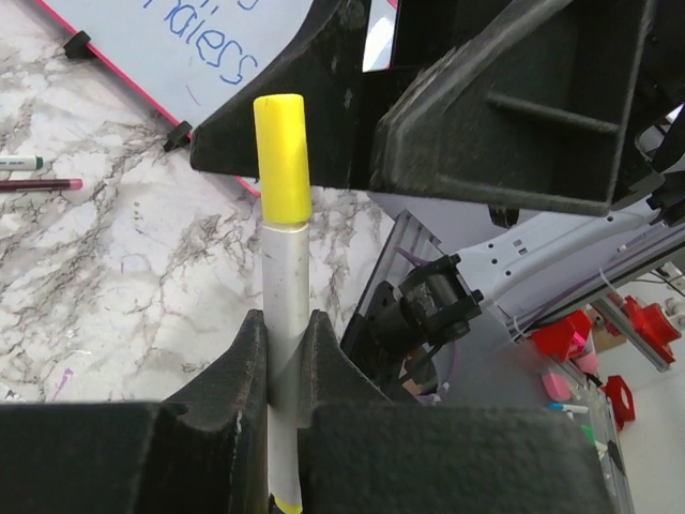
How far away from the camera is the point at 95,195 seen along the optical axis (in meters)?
0.446

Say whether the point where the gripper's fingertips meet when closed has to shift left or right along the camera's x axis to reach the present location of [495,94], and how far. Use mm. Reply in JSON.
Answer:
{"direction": "right", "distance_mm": 52}

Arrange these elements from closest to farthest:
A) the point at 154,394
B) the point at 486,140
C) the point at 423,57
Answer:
the point at 486,140
the point at 423,57
the point at 154,394

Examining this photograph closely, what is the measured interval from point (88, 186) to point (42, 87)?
0.136 m

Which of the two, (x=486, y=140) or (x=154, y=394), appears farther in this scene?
(x=154, y=394)

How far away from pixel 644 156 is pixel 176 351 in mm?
375

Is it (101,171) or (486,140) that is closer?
(486,140)

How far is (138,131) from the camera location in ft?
1.755

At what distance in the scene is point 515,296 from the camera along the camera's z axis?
86.1cm

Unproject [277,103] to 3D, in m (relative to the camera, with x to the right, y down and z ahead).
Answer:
(-0.015, -0.035, 0.104)

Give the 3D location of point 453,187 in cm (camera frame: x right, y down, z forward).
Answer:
(2.5, -1.6, 10.6)

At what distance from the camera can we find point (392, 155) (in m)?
0.092

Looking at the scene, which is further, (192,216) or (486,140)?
(192,216)

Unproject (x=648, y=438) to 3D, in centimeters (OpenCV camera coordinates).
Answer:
(163.9, 97.6, 256.0)

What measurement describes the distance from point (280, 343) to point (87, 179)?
0.423 m

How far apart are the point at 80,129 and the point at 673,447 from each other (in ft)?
9.740

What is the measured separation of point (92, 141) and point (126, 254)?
0.145 m

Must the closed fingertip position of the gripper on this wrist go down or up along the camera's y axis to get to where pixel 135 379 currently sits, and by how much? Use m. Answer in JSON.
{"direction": "down", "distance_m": 0.081}

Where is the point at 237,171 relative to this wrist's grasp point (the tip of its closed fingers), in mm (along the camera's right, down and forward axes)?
(-19, -49, 3)

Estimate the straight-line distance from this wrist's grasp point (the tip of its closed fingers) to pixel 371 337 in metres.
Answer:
0.444

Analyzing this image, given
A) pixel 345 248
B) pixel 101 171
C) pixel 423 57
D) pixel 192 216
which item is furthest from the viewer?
pixel 345 248

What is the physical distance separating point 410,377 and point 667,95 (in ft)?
1.437

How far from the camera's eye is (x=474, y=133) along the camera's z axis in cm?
10.9

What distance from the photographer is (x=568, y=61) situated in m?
0.135

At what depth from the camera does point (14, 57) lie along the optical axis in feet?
1.559

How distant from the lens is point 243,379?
88 millimetres

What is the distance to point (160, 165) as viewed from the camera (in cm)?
52.6
